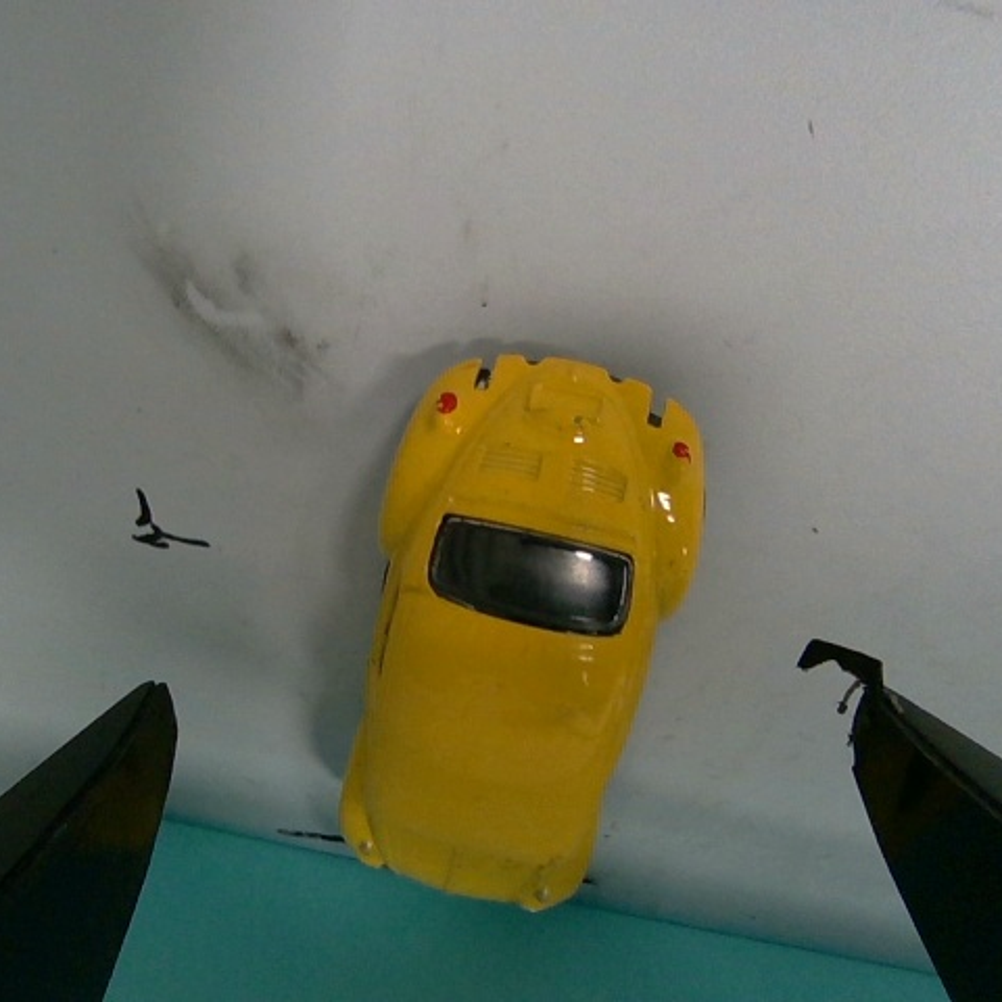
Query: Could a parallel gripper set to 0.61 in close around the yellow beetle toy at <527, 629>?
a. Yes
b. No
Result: b
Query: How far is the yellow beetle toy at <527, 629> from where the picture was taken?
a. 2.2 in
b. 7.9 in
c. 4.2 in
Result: c
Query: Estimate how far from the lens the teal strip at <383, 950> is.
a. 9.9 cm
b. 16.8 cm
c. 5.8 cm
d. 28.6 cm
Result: b
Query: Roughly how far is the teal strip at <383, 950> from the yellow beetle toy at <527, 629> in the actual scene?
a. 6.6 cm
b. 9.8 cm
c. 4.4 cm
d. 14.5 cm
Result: b
